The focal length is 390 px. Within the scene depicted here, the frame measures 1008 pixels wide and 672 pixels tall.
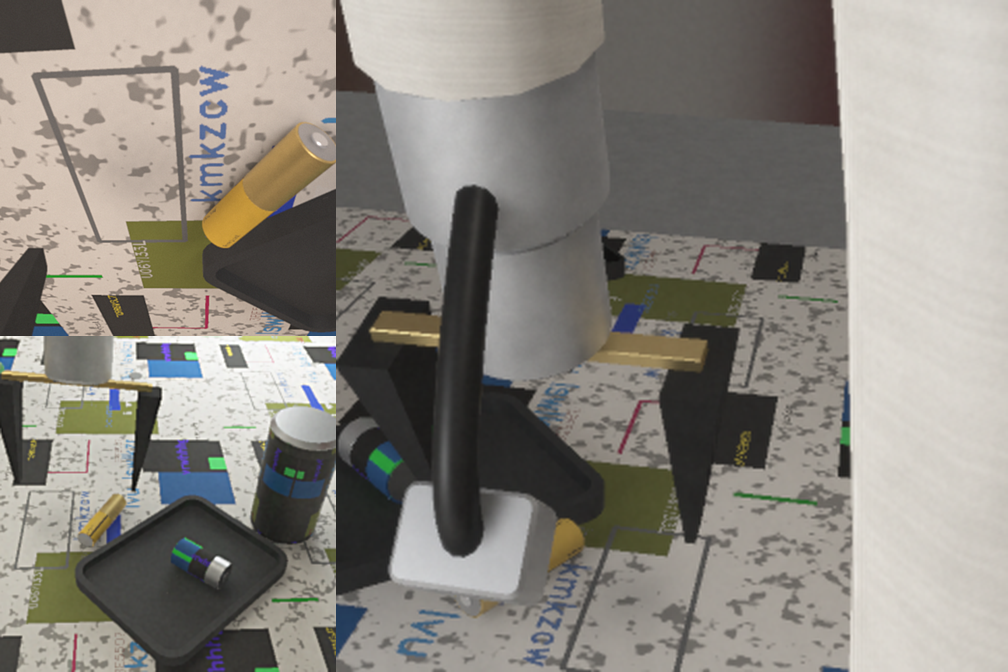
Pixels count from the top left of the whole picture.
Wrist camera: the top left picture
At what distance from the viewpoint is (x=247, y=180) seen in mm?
153

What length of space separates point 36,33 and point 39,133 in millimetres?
43

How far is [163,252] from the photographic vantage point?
0.715 feet

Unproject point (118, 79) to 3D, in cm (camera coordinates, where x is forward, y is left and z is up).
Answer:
(12.9, 1.6, 2.9)

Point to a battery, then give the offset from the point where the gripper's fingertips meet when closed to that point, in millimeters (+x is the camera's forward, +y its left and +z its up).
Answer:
(271, 183), offset (13, -26, 24)

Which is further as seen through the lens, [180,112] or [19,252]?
[19,252]

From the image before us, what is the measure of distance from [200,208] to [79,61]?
9.2 cm

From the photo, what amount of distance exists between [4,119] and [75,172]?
0.037 meters

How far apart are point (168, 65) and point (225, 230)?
7.6 cm

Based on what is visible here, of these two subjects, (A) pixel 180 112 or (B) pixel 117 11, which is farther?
(A) pixel 180 112

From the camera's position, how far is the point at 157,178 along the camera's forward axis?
0.168 meters

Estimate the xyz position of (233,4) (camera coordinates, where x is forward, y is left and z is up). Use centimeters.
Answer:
(10.9, -1.8, 4.5)

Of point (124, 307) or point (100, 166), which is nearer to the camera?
point (100, 166)

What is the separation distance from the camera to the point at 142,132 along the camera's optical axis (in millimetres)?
147

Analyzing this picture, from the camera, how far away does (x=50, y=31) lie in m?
0.116

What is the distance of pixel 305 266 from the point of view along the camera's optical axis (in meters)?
0.220

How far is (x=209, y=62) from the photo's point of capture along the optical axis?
12.3cm

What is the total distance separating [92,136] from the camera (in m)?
0.149
